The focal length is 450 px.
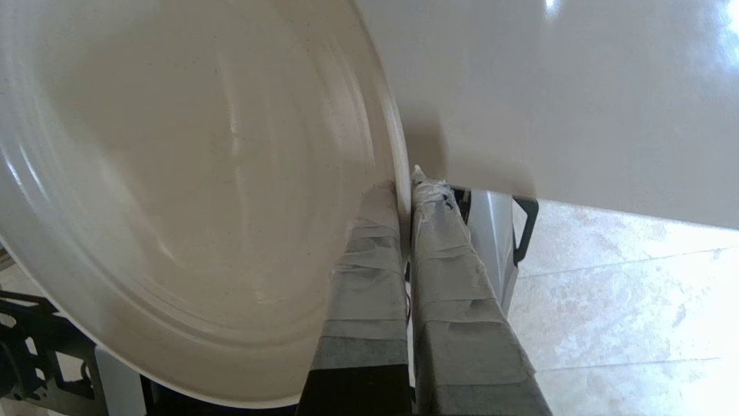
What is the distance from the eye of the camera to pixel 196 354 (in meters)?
0.20

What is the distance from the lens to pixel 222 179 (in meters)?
0.19

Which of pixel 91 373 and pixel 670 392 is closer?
pixel 91 373

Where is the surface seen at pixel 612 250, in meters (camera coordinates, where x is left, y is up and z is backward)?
(-0.650, -0.114, -1.178)

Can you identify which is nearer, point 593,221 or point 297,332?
point 297,332

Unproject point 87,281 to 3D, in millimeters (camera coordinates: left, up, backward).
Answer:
(131, -34, -202)

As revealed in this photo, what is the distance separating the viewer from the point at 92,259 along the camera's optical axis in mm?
204

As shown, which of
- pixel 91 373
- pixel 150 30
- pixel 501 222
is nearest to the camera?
pixel 150 30

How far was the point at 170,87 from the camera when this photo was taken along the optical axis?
17.8cm

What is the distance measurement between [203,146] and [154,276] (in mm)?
68

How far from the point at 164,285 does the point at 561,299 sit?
128.2cm

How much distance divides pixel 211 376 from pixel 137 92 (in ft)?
0.41

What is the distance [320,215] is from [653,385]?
1560 mm

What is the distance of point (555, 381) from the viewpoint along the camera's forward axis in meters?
1.43

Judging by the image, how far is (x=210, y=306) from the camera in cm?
20.0

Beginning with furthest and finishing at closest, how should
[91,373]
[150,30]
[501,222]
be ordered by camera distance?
[501,222], [91,373], [150,30]

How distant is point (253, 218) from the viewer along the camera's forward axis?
0.609ft

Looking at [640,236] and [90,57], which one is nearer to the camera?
[90,57]

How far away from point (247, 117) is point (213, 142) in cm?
2.2

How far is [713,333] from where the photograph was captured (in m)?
1.20

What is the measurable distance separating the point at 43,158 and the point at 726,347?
1583mm

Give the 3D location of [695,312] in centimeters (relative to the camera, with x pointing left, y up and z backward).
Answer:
(-88.6, -28.5, -119.0)

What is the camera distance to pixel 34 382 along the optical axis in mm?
513
